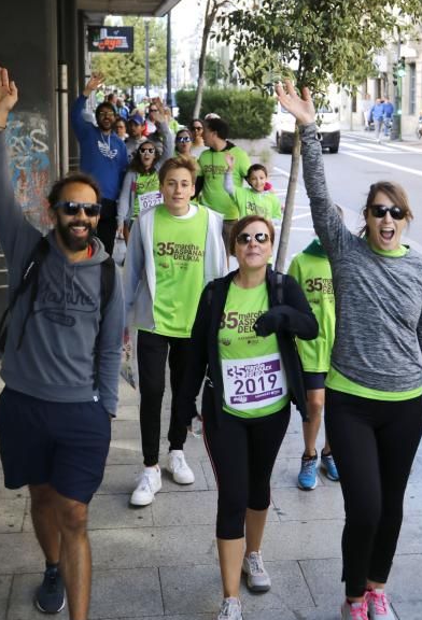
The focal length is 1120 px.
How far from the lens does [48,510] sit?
15.4ft

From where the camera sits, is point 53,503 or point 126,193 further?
point 126,193

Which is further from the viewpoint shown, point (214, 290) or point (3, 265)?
point (3, 265)

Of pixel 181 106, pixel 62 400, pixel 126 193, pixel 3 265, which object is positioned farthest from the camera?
pixel 181 106

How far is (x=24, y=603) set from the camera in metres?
4.92

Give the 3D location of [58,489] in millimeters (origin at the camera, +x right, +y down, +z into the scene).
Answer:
(-586, 690, 4329)

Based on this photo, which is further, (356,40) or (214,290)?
(356,40)

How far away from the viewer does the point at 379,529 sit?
4.70 meters

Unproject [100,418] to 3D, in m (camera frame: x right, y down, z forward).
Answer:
(-0.43, 0.42, 4.41)

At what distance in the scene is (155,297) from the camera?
242 inches

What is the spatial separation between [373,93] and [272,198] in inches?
2253

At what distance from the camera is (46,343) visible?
4.30 metres

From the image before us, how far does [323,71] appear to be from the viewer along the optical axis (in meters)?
9.90

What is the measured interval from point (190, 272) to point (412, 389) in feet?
6.30

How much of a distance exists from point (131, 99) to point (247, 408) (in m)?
61.6

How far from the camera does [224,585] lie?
4687mm

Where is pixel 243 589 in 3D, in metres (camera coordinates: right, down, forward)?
(0.15, 1.28, 5.12)

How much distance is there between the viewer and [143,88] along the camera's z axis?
75.6m

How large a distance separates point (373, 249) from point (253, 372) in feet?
2.37

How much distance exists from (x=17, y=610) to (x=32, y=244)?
5.28 ft

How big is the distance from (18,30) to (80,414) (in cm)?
568

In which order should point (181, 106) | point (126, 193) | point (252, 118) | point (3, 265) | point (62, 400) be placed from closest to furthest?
point (62, 400) < point (3, 265) < point (126, 193) < point (252, 118) < point (181, 106)

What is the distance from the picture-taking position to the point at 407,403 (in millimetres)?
4524
